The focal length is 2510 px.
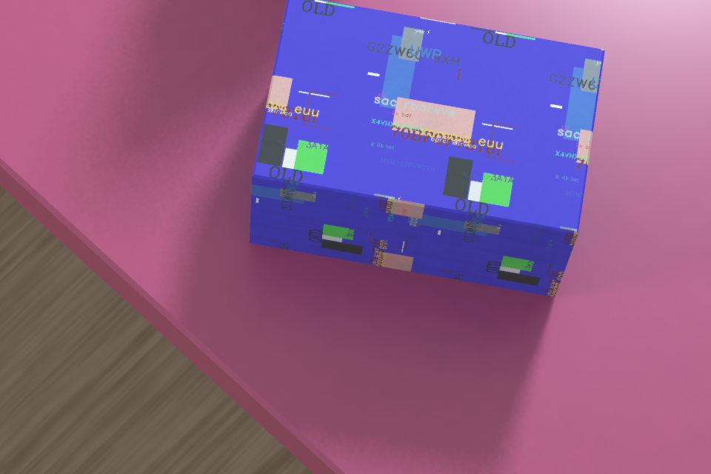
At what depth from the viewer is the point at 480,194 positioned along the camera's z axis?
92.4 centimetres

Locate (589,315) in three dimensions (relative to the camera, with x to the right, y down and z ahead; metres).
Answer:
(0.092, 0.031, 0.981)

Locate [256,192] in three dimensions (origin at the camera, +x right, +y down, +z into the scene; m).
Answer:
(-0.037, -0.017, 0.935)

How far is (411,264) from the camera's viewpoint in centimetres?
97.6

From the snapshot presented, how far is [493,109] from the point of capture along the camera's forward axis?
3.072 feet

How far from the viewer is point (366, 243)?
963 millimetres

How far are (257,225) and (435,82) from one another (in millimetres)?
90

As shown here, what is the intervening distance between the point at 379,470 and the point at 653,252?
14.2 centimetres

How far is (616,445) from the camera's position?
3.157 feet

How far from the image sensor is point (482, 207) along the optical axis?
0.922 meters

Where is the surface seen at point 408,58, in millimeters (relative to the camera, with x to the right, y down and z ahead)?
(20, -67, 942)

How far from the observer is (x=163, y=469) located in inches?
73.17

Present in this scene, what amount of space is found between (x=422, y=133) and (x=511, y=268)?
0.225 ft

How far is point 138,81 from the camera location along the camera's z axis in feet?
3.307

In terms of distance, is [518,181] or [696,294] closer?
[518,181]

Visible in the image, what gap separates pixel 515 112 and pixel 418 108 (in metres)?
0.036

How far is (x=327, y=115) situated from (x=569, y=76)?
0.093 meters

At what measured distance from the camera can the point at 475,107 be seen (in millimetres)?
936

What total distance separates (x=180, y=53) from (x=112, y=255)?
91 mm
